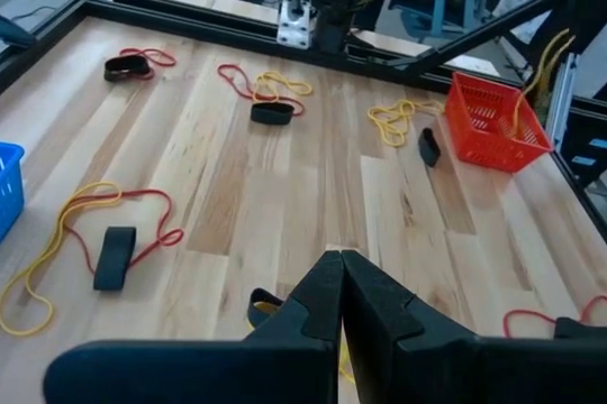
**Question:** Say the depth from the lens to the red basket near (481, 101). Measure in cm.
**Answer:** 56.9

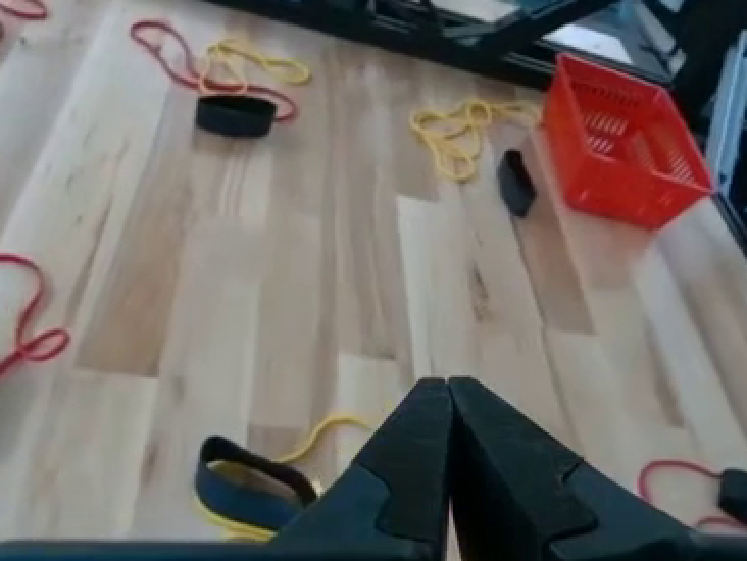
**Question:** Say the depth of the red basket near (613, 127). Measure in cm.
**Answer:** 61.4

